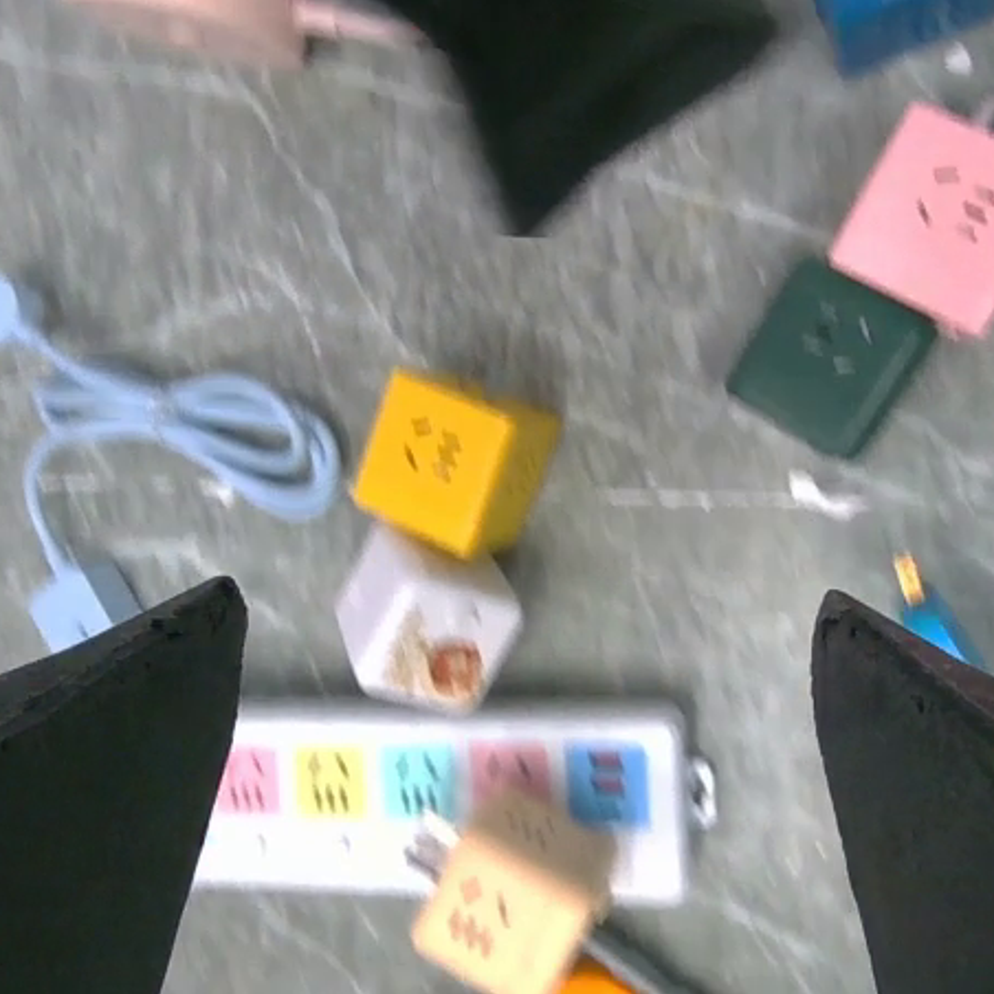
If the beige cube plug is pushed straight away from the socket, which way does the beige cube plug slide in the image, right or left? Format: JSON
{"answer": "right"}
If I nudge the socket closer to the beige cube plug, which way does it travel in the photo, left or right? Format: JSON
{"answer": "right"}
